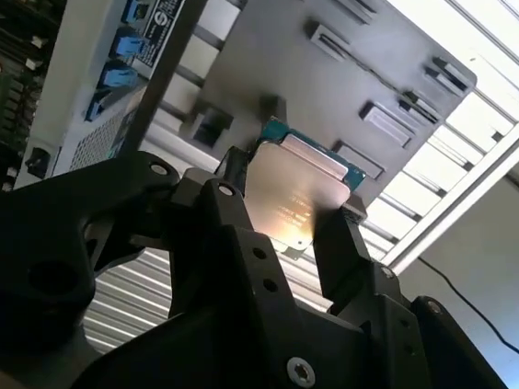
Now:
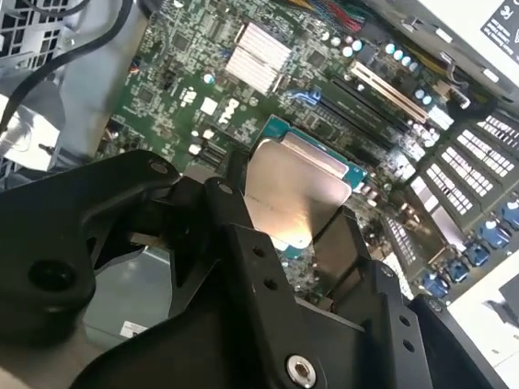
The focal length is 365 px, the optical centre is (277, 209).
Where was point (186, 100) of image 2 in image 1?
out of view
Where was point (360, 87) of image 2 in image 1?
out of view
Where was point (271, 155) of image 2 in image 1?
moved
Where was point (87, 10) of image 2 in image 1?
out of view
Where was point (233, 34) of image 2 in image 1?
out of view
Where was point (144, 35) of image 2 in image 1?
out of view
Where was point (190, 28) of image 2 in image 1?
out of view
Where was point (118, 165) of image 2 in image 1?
on the gripper
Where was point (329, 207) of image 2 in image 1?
moved
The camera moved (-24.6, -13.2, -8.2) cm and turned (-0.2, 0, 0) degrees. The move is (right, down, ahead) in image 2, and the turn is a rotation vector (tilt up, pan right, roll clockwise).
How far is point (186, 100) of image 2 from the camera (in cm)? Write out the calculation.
Match in image 1: out of view, so can't triangulate
Depth ≈ 33.6 cm
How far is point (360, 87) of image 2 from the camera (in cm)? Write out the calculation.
Match in image 1: out of view, so can't triangulate
Depth ≈ 31.9 cm
